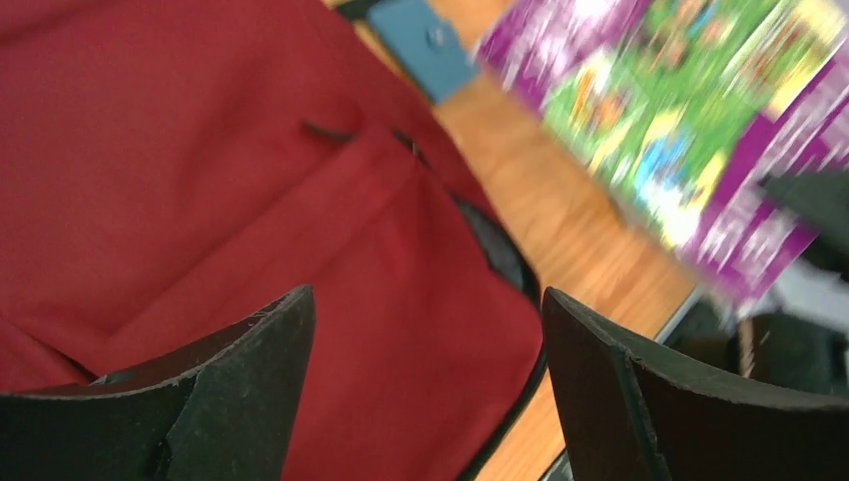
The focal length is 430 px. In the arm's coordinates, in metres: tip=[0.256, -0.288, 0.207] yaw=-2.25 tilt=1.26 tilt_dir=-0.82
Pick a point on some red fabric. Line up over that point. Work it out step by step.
Red fabric: pixel (184, 205)
Spot straight below the gripper: (326, 343)
Error right in the picture ~ -0.096 m
Error up in the picture ~ 0.071 m
Picture right, in the arm's axes = (cos(yaw), sin(yaw)) = (cos(-2.25), sin(-2.25)) = (-0.628, -0.778)
Picture up, in the arm's axes = (-sin(yaw), cos(yaw)) = (0.778, -0.628)
Move = error right * picture right + error up * picture up = -0.096 * (-0.628, -0.778) + 0.071 * (0.778, -0.628) = (0.116, 0.030) m
New position = tip + move = (0.256, -0.288) + (0.116, 0.030) = (0.372, -0.258) m
Distance to move = sqrt(0.116**2 + 0.030**2) = 0.120 m
Lined up before the move (within 0.02 m)? 0.120 >= 0.02, so no
